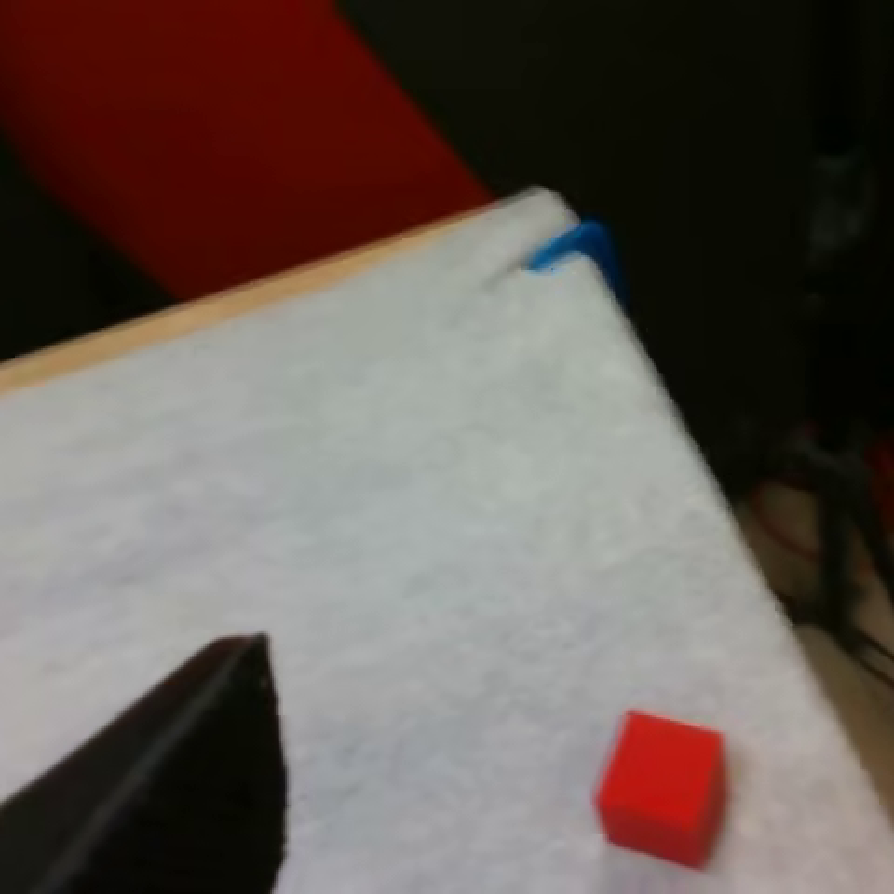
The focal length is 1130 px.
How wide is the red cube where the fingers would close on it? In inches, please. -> ~1.9 inches
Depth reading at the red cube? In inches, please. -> ~16.4 inches
